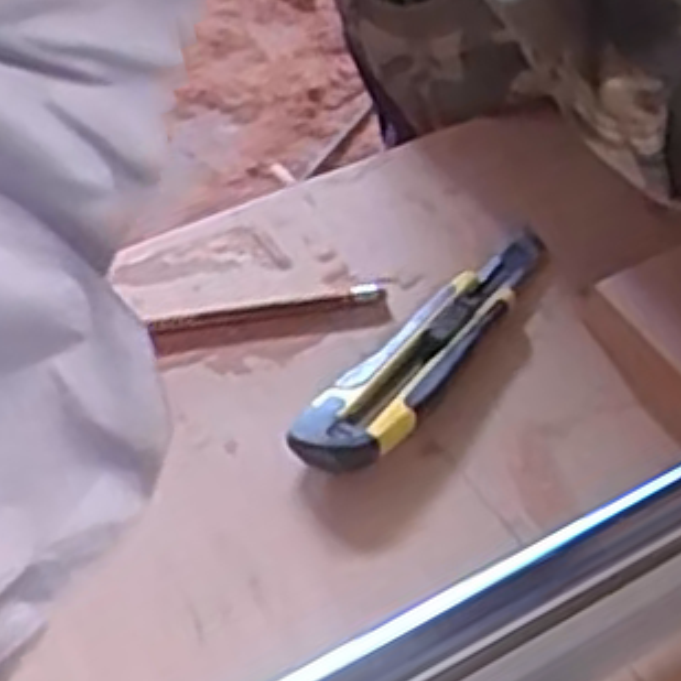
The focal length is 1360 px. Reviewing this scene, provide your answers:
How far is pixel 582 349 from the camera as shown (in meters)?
0.618

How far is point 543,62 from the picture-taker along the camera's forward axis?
37.1cm

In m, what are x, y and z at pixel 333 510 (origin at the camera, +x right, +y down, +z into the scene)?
(-0.002, 0.069, 0.556)

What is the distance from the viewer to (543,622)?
0.538 metres

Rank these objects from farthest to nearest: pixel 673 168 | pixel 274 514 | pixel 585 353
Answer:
1. pixel 585 353
2. pixel 274 514
3. pixel 673 168

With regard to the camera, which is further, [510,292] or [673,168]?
[510,292]

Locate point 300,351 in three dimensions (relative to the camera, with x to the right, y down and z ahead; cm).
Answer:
(-1.8, 0.5, 61.8)

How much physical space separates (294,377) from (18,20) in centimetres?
32.2

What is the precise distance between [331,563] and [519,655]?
3.24 inches

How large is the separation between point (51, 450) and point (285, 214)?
408mm

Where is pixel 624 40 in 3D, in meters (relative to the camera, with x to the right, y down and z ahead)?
(0.071, -0.075, 0.337)

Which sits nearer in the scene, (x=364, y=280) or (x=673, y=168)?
(x=673, y=168)

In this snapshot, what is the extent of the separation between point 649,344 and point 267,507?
18.5cm

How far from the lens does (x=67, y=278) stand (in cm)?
27.1

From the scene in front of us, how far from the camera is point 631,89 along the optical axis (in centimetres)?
33.8

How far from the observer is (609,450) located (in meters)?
0.585

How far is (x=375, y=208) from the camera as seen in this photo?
2.198 ft

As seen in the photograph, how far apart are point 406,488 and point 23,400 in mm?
332

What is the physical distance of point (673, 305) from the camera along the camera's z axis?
0.599 metres

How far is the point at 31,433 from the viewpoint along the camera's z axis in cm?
25.6

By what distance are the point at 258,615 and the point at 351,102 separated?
127.8 centimetres

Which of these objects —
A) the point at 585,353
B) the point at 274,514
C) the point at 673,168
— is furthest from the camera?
the point at 585,353
